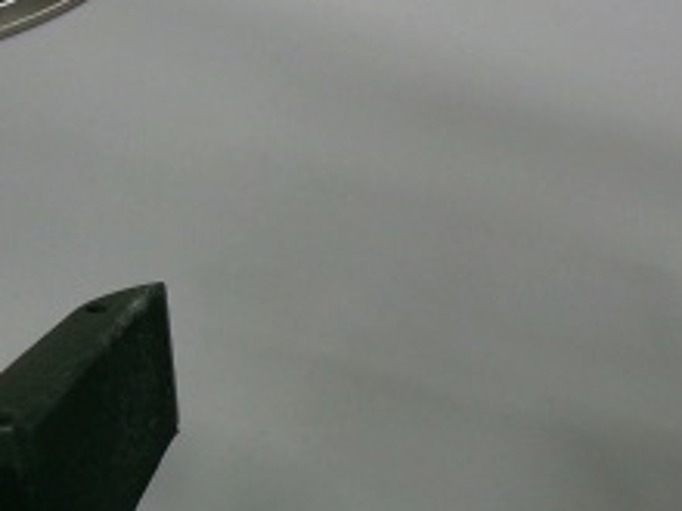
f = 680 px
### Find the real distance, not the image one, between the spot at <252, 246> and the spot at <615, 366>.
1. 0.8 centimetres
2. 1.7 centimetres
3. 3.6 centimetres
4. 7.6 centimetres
4.

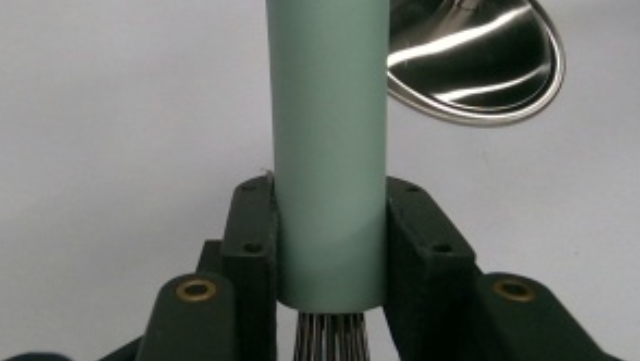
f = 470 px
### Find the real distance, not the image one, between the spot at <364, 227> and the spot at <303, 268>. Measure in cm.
1.4 centimetres

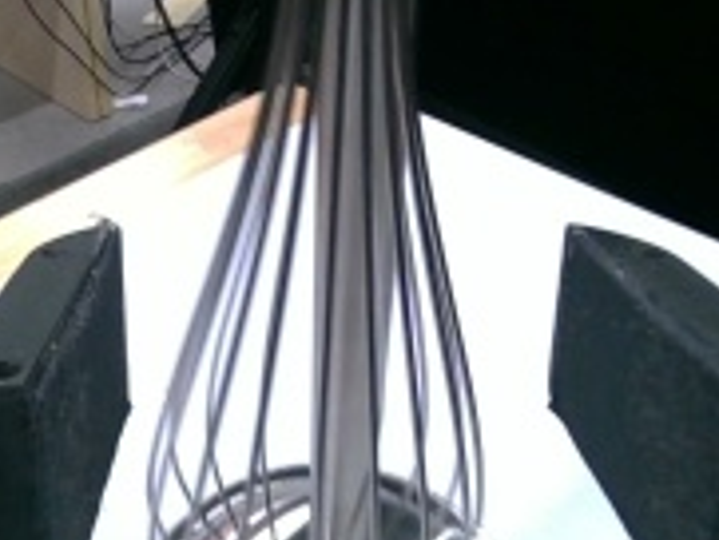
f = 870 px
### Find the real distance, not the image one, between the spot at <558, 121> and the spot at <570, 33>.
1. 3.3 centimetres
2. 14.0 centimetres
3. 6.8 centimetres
2.

